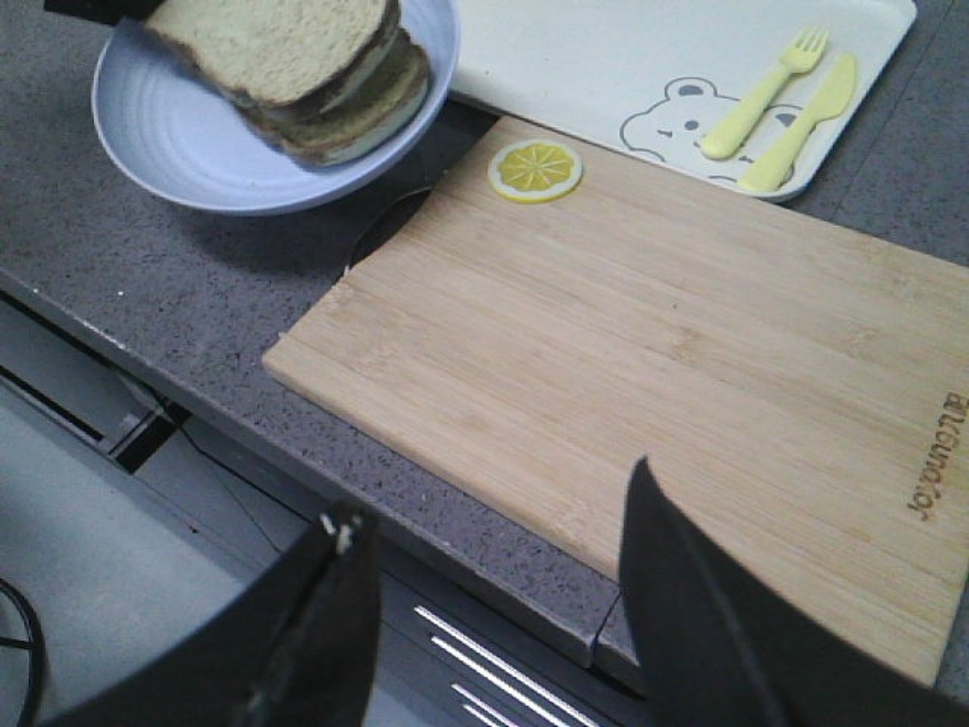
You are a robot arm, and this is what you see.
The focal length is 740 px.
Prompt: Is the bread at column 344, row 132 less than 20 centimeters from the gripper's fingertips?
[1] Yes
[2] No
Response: 2

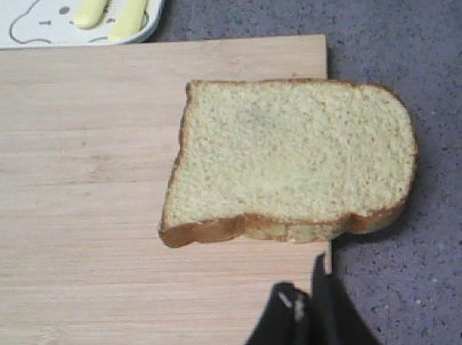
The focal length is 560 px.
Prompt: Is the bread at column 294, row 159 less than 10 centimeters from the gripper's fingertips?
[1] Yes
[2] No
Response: 2

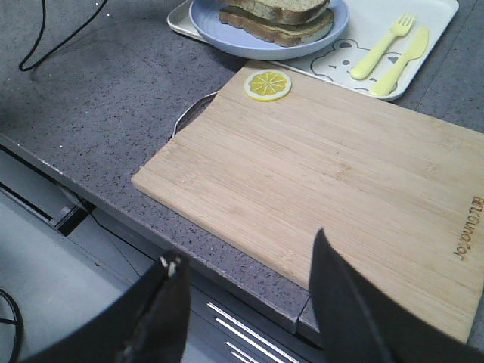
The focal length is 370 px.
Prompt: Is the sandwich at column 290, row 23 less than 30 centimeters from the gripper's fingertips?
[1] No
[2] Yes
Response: 1

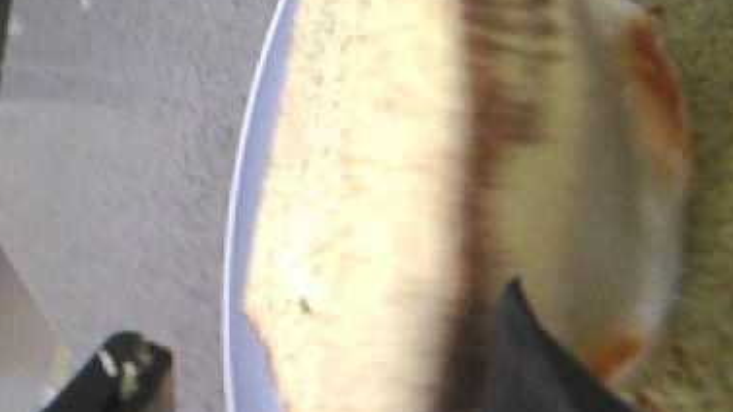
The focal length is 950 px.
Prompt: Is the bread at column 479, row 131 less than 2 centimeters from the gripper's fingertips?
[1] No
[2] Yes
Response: 1

